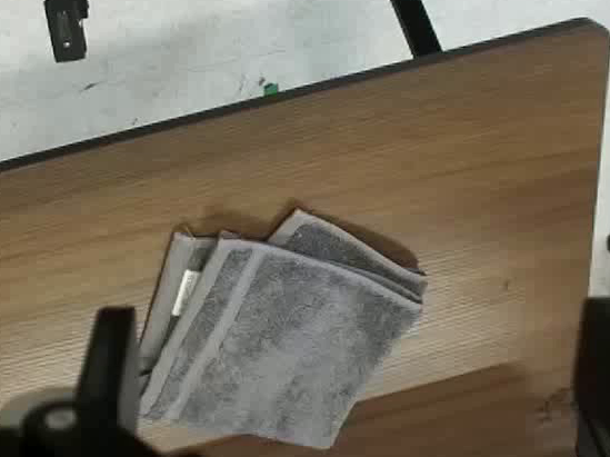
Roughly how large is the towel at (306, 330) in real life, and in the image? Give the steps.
Physical size: about 18.9 cm
Edge pixels: (155, 301), (390, 347)
Size in the image = sqrt((390 - 155)^2 + (347 - 301)^2) = 239 px
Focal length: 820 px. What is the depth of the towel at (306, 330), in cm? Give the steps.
Distance from the camera = focal length * physical size / size in the image = 820 * 18.9 / 239 = 64.8 cm
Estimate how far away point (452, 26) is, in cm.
117.7
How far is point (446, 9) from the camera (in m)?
1.16
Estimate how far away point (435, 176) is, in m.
0.57
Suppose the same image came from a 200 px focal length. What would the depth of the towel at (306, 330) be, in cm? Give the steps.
Distance from the camera = focal length * physical size / size in the image = 200 * 18.9 / 239 = 15.8 cm
